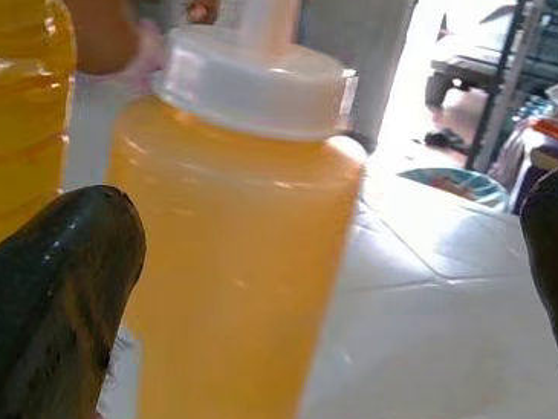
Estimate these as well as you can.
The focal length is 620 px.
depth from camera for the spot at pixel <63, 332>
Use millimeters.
67
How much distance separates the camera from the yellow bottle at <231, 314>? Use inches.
4.9
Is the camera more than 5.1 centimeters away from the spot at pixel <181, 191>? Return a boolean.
True
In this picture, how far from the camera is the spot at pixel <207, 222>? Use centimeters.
11.6
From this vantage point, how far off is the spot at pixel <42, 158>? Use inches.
6.1
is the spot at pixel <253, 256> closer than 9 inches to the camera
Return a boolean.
True
